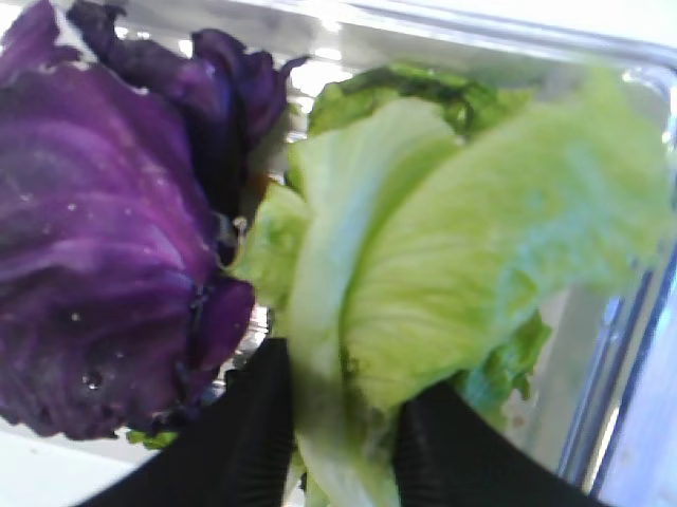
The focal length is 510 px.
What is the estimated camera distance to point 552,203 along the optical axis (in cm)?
9.6

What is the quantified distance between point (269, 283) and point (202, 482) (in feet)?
0.142

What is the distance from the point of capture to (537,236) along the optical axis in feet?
0.314

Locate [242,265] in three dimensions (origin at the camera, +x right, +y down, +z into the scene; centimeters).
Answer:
(-2.0, 0.6, 10.4)

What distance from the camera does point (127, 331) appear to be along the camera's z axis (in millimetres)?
111

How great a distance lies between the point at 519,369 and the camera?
12.0 centimetres

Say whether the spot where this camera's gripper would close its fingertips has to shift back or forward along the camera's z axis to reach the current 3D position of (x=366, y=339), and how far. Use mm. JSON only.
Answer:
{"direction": "back", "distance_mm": 22}

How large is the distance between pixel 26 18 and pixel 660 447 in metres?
0.200

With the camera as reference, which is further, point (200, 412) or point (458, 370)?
point (200, 412)

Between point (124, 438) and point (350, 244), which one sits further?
point (124, 438)

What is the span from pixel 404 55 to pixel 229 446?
0.091 metres

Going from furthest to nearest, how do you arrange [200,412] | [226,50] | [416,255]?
[200,412] > [226,50] > [416,255]

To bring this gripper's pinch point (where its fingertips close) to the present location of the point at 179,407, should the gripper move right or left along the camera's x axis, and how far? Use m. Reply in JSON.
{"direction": "left", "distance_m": 0.037}

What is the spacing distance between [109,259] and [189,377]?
0.109 feet

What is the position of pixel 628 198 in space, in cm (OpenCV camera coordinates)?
(5.5, -0.8, 9.9)

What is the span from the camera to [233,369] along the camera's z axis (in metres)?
0.151

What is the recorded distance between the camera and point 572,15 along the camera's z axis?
131 millimetres

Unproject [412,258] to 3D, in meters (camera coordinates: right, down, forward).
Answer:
(0.013, 0.004, 0.096)

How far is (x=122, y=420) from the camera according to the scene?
119 mm

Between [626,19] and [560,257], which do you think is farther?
[626,19]

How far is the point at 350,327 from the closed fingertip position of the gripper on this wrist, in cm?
2.6

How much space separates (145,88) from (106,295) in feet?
0.146

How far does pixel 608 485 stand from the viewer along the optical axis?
15.5 cm

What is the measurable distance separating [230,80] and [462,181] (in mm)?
58

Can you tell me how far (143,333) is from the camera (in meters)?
0.112

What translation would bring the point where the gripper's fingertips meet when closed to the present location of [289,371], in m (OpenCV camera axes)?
(-0.011, -0.005, -0.012)

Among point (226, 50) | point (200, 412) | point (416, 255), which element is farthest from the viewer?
point (200, 412)
